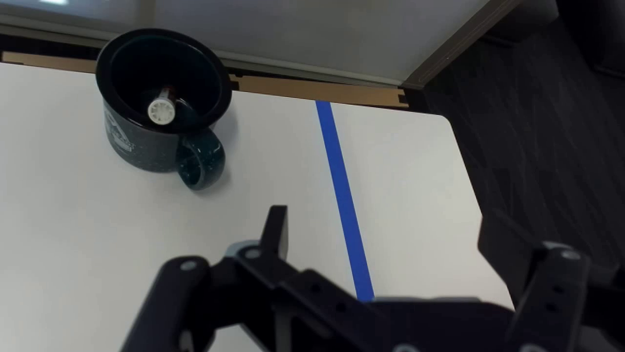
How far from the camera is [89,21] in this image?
1.120 metres

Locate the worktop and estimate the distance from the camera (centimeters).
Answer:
(274,161), 42.0 centimeters

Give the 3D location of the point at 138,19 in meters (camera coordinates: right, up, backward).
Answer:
(-0.565, 0.509, -1.153)

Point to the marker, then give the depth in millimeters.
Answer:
[161,110], 269 millimeters

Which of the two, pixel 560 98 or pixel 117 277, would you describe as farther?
pixel 560 98

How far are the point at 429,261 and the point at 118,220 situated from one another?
365mm

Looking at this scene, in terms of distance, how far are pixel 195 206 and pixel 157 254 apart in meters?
0.057

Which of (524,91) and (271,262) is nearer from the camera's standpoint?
(271,262)

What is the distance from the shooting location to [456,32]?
1.556 m

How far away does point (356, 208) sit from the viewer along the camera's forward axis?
449mm

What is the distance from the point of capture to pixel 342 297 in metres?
0.088

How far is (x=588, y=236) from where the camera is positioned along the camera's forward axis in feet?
6.932

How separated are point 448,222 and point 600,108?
331.8cm

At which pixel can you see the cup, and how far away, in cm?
(145, 145), 30.3 cm

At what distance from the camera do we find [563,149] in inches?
93.97

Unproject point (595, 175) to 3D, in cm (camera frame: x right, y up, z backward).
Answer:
(192.4, 1.9, -245.7)

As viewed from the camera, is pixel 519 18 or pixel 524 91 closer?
pixel 519 18

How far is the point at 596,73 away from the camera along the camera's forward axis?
3.238m

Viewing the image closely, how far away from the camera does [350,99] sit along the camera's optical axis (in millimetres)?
1672

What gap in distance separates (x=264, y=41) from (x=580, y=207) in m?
2.115
